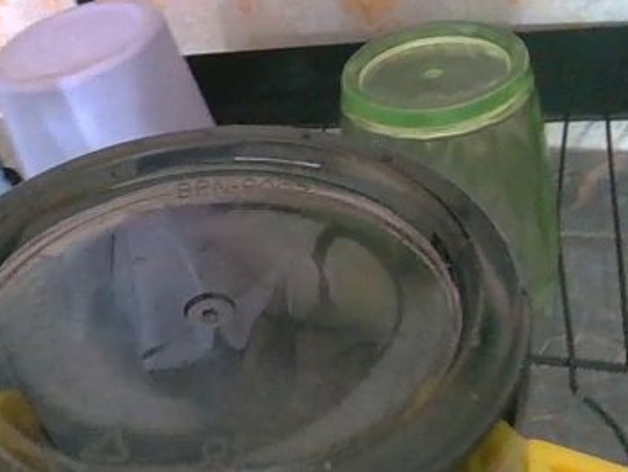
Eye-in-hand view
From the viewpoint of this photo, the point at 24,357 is 61mm away.
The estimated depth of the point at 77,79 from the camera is 198mm.
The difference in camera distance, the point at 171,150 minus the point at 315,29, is -297mm.
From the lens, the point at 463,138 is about 220mm away.
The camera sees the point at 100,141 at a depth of 202mm.
